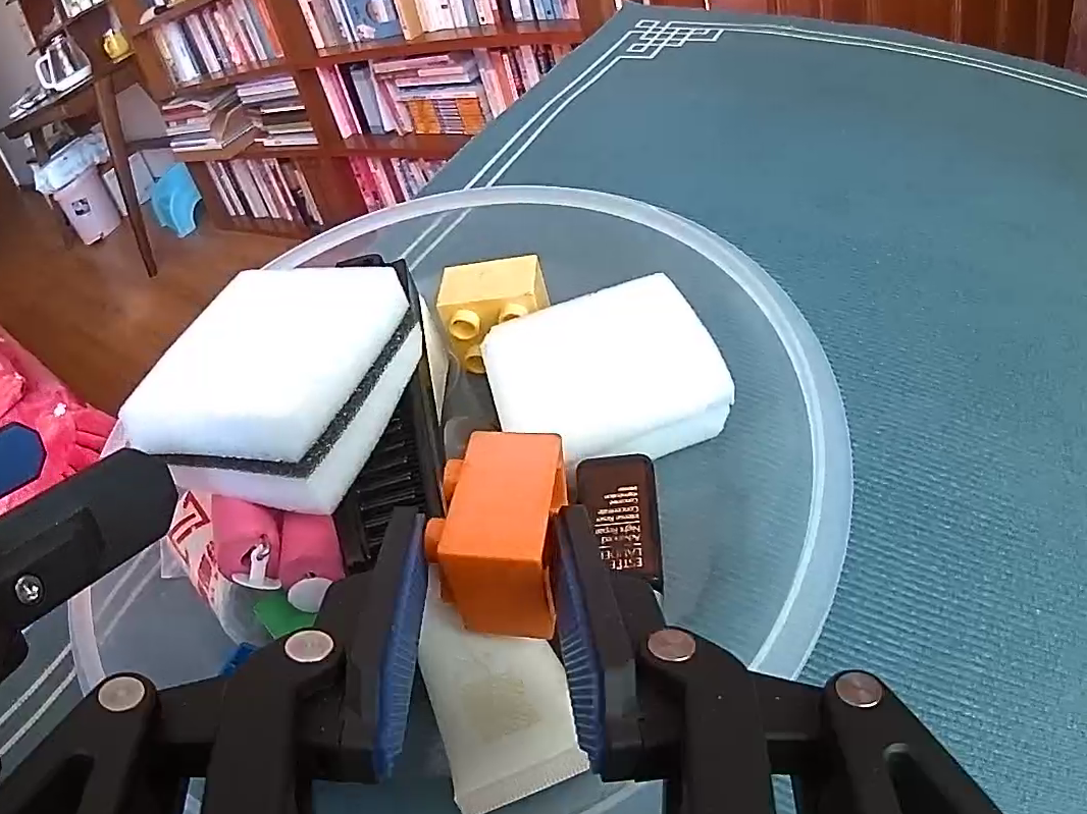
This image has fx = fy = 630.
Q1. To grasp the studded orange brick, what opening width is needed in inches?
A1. 0.9

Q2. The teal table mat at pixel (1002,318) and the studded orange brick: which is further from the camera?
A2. teal table mat

